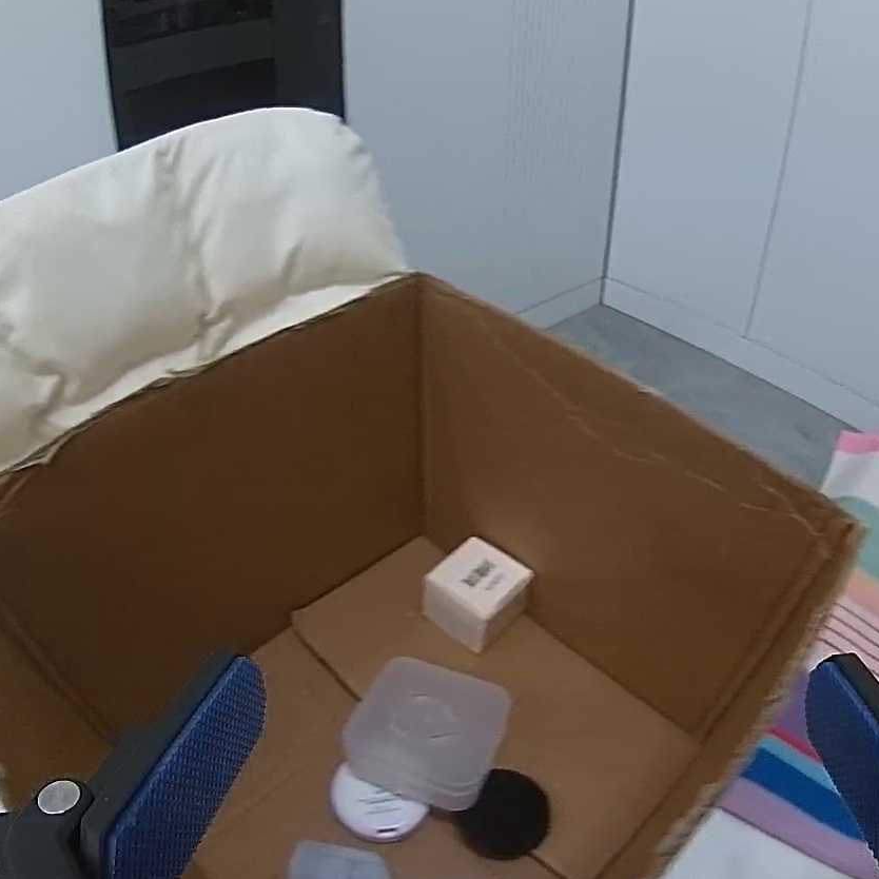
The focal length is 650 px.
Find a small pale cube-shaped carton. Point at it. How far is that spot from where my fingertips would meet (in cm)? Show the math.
Where the fingertips would meet: at (530, 641), depth ≈ 13.1 cm
Small pale cube-shaped carton: at (480, 591), depth ≈ 40.0 cm
Ahead = object depth - fingertip depth = 40.0 - 13.1 = 26.9 cm
Right of the fingertips ≈ -3.2 cm
Down from the fingertips ≈ 4.0 cm
Straight-line distance = sqrt(ahead^2 + right^2 + down^2) = sqrt(26.9^2 + (-3.2)^2 + 4.0^2) = 27.4 cm
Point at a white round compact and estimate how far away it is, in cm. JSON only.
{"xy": [379, 802], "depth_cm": 31.8}
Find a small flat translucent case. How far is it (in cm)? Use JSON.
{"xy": [337, 876], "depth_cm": 28.8}
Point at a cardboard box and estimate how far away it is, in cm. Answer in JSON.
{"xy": [116, 500], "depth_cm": 26.2}
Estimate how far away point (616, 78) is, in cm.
127.9
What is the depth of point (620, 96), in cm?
132.1
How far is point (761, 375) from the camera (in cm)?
146.1
